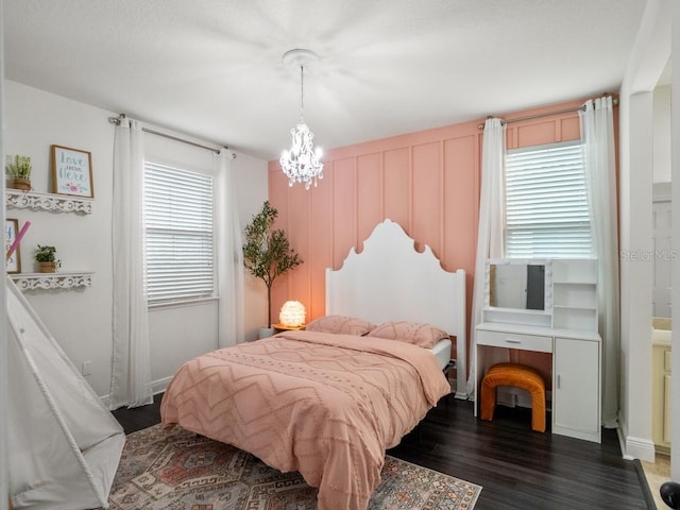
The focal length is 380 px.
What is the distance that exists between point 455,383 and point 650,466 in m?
1.60

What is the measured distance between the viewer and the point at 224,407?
2.53 metres

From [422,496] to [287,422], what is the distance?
0.90 m

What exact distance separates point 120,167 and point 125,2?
1859 mm

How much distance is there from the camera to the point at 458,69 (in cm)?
283

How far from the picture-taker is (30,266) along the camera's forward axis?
306 centimetres

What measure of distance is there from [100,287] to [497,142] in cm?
394

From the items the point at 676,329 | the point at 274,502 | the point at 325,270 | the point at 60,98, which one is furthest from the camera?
the point at 325,270

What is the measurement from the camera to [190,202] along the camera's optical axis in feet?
14.3

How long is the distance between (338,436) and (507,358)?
2225 millimetres

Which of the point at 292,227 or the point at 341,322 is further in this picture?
the point at 292,227

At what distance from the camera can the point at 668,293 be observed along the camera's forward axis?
2982mm

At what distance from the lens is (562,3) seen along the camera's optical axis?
2.11m

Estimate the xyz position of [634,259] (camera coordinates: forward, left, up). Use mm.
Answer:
(2607, -2004, -33)

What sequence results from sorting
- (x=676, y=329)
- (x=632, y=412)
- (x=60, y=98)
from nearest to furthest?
(x=676, y=329) → (x=632, y=412) → (x=60, y=98)

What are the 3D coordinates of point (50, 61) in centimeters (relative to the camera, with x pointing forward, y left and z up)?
(268, 203, 136)

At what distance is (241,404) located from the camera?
245cm

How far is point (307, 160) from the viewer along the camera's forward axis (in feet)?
9.51

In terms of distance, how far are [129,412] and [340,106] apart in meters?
3.39

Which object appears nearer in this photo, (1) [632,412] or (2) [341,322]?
(1) [632,412]

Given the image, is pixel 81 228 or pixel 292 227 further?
pixel 292 227

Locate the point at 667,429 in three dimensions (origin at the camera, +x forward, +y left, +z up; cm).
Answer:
(260, -222, -119)

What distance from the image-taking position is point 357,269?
4434mm
